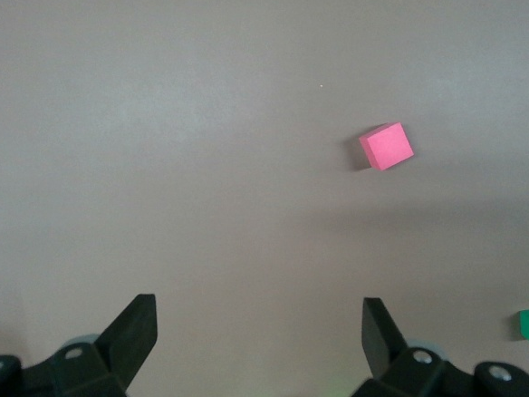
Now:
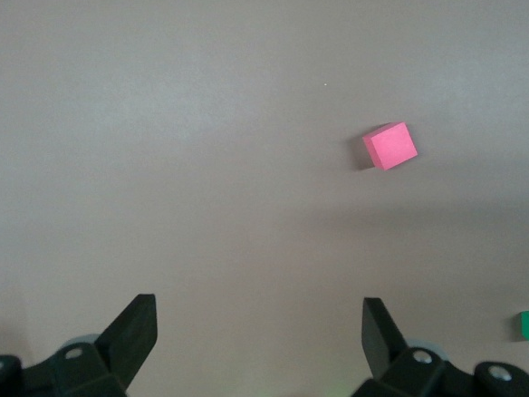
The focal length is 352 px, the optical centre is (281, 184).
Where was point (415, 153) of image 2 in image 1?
[411, 153]
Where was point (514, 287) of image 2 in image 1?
[513, 286]
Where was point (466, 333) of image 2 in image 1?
[464, 332]
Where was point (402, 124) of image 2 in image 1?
[398, 124]
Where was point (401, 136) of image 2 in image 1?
[397, 136]
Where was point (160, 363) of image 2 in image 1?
[160, 366]
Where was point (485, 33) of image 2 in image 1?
[480, 33]
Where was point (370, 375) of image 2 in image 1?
on the gripper
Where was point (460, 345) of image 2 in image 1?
[459, 345]
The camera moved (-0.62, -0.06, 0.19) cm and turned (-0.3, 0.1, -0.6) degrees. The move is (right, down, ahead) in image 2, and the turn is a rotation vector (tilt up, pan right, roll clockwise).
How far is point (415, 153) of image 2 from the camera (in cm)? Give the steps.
Same point in image 1: (411, 153)
Lens distortion: small
With the camera's turn undone = (411, 153) rotated by (0.3, -0.1, 0.6) degrees = (411, 153)
Disparity in x = 411 - 415 = -4 px, too small to triangulate
Estimated depth: about 56.8 cm
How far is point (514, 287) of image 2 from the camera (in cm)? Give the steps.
Same point in image 1: (513, 286)
Lens distortion: small
With the camera's turn undone = (513, 286) rotated by (0.3, -0.1, 0.6) degrees = (511, 286)
Disparity in x = 511 - 514 = -3 px, too small to triangulate
Estimated depth: about 66.8 cm
